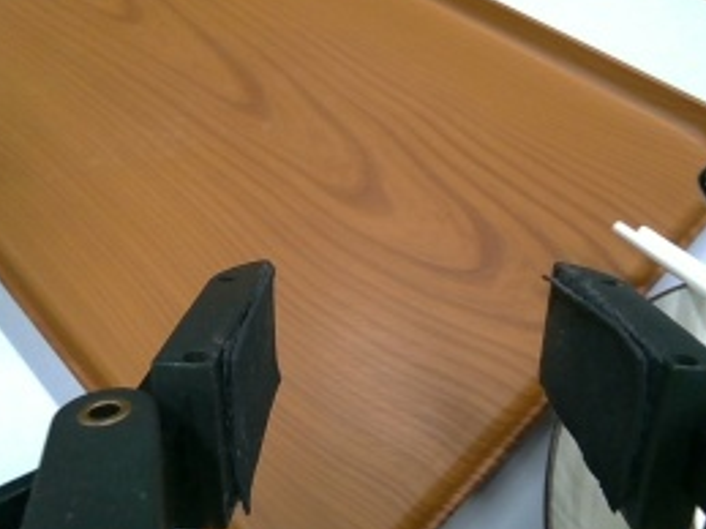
Ranking the tray seen at x=260, y=134 and the spot at pixel x=293, y=407 by distance from the camera, which comes out farther? Answer: the tray seen at x=260, y=134
Kindly provide the distance between the spot at pixel x=535, y=524 and the tray seen at x=260, y=134. Answer: around 17.7 cm
For this image, determine the depth of the spot at pixel x=557, y=524. Answer: around 12.1 cm
does the camera sit more than 10 cm from the spot at pixel x=625, y=462 Answer: no
how much further is the spot at pixel x=535, y=524 than the spot at pixel x=603, y=306 from the cam Answer: around 6.9 cm
Work out how far the spot at pixel x=183, y=102 is from the camera's viewpoint. Answer: around 25.9 cm
Depth to the spot at pixel x=53, y=110, please. Answer: around 25.2 cm
